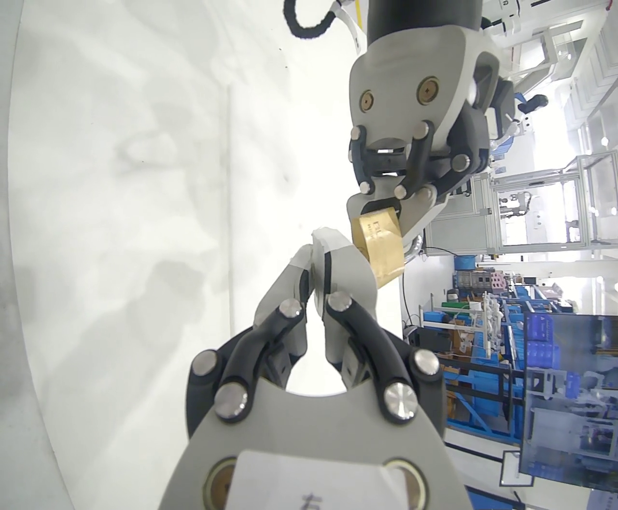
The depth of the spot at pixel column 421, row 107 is 11.3 cm.
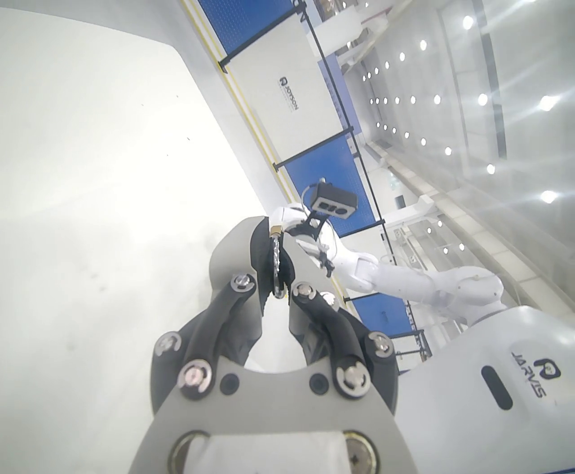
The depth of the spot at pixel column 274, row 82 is 254.6 cm.
